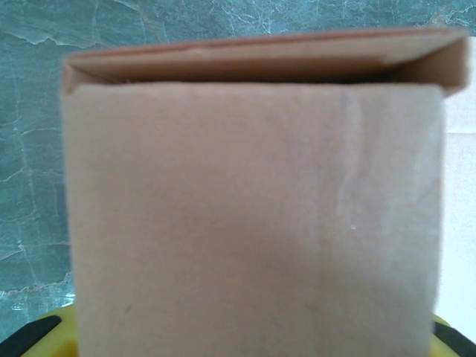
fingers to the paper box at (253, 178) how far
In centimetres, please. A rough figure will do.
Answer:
About 6 centimetres.
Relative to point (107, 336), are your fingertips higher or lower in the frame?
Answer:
Higher.
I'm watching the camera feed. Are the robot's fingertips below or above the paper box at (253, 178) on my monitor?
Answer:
Below.
